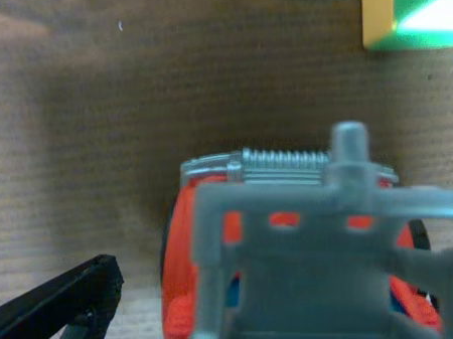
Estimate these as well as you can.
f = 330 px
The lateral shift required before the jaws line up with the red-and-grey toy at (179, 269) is 2 cm to the left.
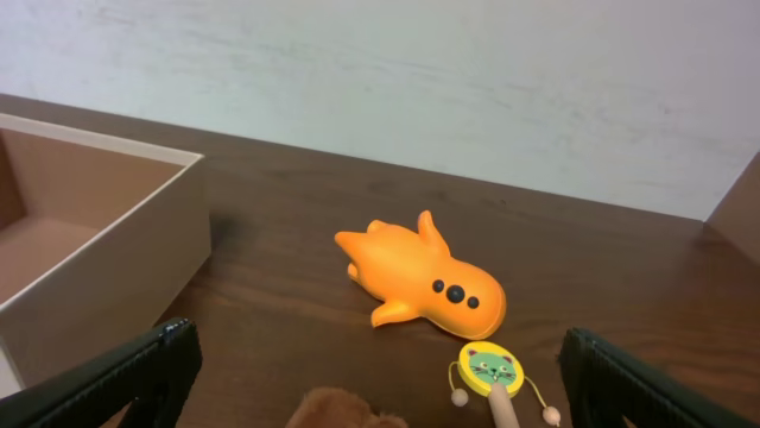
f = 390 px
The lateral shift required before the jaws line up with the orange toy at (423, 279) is 4 cm to the right.
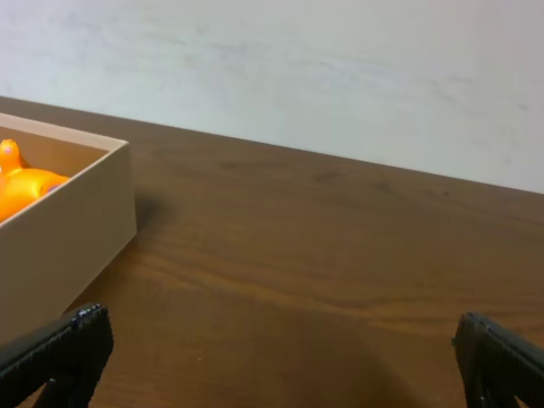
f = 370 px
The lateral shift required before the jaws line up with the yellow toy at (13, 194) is 20 cm to the left.
